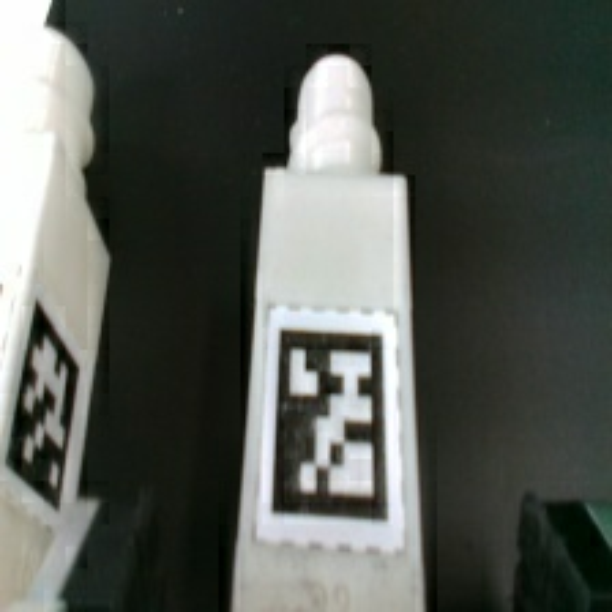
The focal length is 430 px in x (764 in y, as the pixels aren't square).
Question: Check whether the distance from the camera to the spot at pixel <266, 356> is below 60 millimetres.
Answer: no

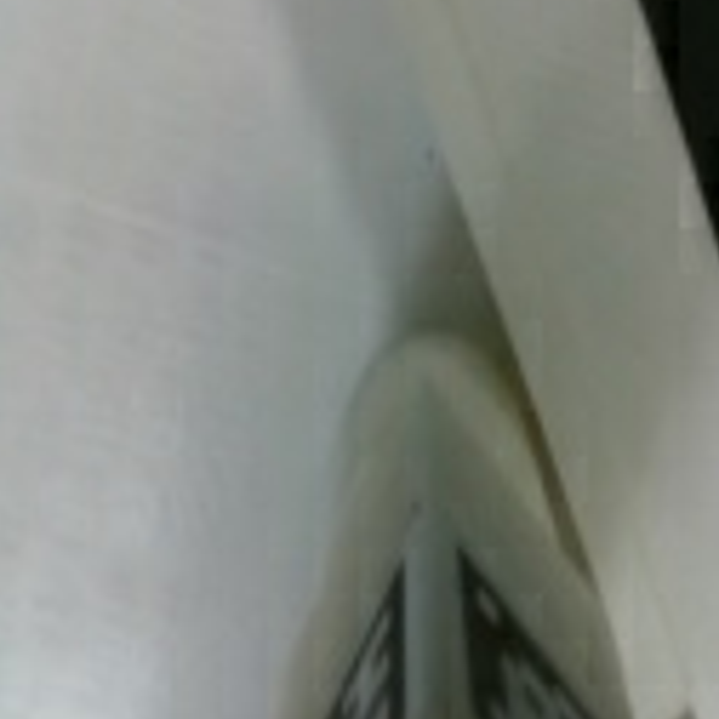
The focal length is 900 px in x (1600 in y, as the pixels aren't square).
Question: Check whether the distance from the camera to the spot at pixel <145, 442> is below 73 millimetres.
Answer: no

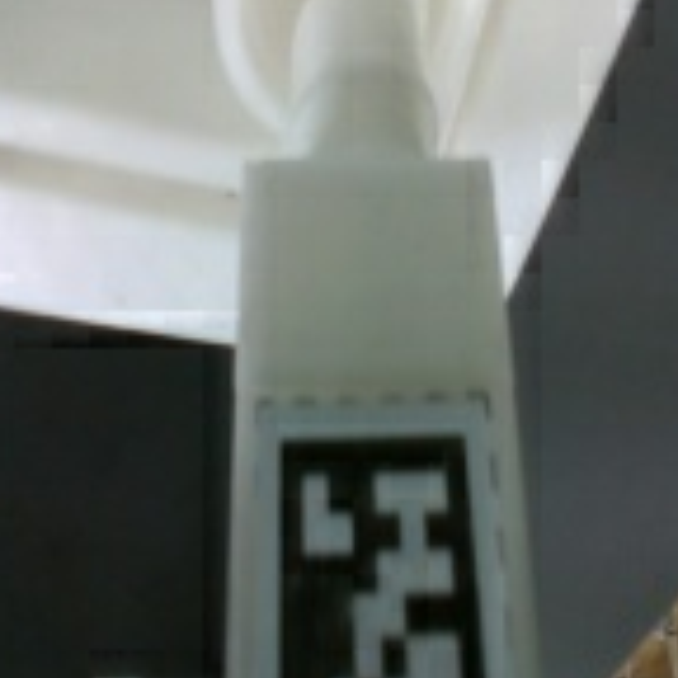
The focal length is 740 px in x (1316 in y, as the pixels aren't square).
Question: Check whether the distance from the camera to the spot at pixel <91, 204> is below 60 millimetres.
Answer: no

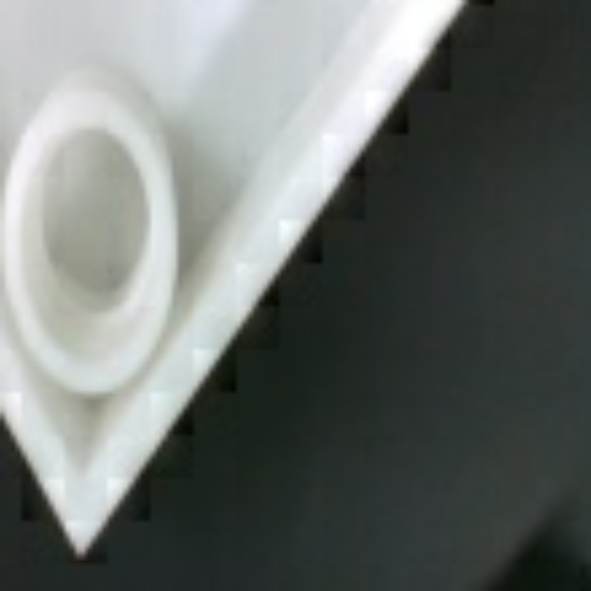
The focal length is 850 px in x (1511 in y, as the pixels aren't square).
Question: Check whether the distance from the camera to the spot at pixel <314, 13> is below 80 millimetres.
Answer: no

